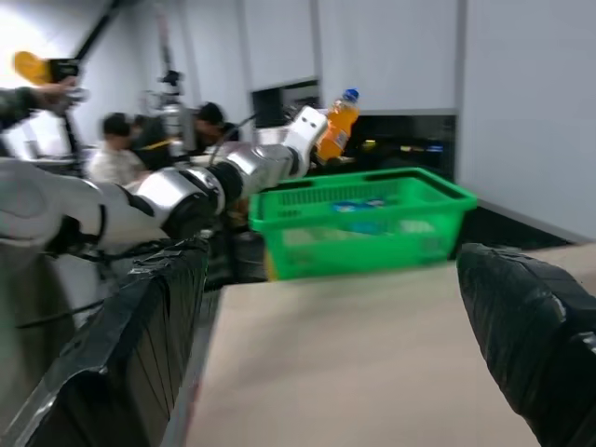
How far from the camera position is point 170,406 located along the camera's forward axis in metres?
0.069

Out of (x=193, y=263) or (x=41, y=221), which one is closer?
(x=193, y=263)

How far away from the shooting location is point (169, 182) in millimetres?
420

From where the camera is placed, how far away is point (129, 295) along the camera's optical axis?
6.7cm

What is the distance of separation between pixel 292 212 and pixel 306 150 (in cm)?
31.0

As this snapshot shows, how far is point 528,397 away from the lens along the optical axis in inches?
2.74

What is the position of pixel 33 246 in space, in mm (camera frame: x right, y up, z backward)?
(-213, -17, -293)

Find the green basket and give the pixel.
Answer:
(359, 229)

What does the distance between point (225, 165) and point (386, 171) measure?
19.43 inches

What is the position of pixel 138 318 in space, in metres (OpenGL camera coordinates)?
(-0.027, -0.016, -0.062)

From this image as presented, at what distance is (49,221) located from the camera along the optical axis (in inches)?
11.72

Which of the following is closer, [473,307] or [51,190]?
[473,307]

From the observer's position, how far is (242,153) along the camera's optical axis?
510mm

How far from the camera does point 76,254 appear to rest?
344 mm

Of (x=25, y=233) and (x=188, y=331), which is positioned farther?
(x=25, y=233)

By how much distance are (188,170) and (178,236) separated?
8.4 centimetres

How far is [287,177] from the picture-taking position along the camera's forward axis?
587mm
